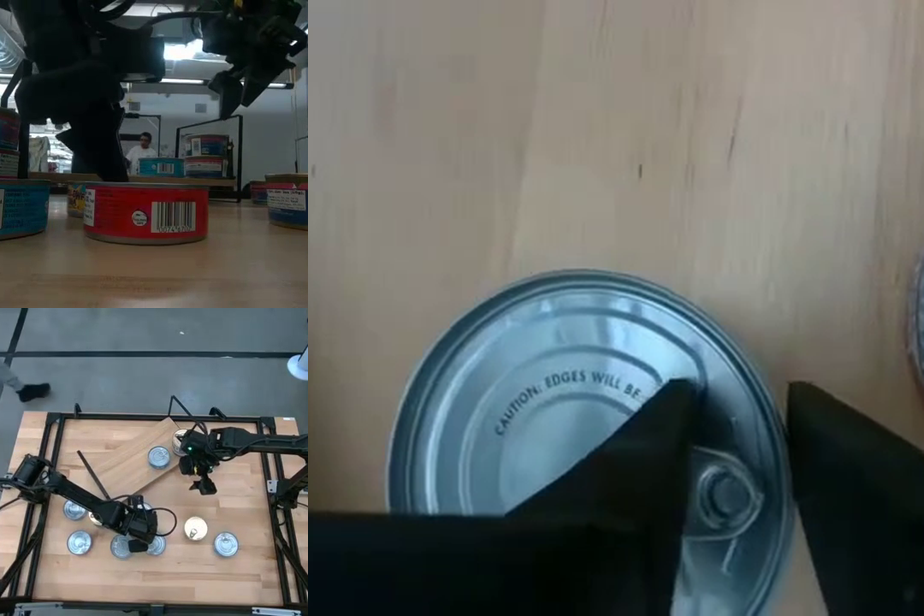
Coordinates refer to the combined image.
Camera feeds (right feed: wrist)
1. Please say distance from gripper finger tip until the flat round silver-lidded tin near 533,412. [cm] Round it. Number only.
4
